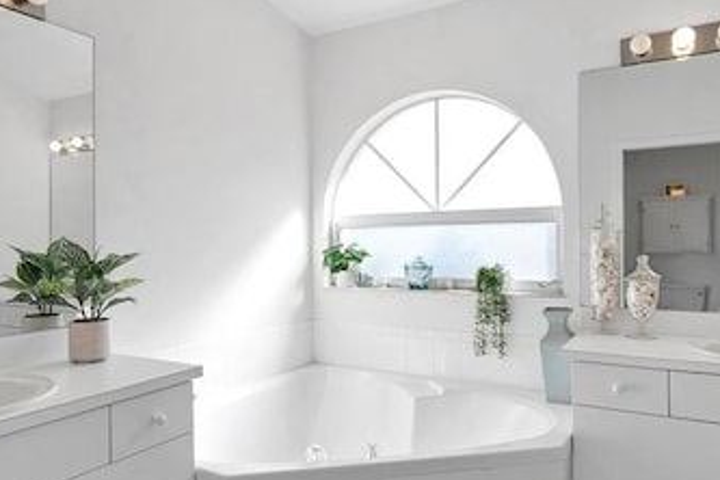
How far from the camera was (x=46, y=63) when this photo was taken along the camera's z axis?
6.90 ft

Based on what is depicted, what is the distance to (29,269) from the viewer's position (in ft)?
6.54

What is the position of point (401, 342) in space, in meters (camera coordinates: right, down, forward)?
(0.21, 0.55, 3.18)

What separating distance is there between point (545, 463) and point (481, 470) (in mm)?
246

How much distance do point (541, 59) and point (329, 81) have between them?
1166mm

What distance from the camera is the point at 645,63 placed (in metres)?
2.69

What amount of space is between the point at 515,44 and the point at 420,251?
1125 millimetres

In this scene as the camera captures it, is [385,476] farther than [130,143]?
No

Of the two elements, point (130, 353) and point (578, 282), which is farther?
point (578, 282)

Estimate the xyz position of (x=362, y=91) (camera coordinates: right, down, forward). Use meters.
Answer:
(0.00, -0.81, 3.38)

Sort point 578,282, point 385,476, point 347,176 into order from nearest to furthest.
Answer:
point 385,476
point 578,282
point 347,176

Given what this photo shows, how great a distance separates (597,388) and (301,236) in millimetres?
1780

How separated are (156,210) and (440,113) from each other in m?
1.61

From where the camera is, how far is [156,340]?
2448 mm

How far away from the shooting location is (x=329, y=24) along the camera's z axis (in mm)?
3412

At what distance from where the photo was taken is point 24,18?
2045mm

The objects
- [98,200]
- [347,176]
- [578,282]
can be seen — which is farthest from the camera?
[347,176]

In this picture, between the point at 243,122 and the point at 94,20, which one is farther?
the point at 243,122

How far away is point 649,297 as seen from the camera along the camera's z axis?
2512 mm

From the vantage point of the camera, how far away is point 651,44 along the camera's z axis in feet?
8.83

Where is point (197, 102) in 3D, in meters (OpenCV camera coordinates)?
(-0.74, -0.61, 2.73)

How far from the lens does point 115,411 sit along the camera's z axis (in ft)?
5.18

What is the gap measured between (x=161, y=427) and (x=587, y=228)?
2005 mm
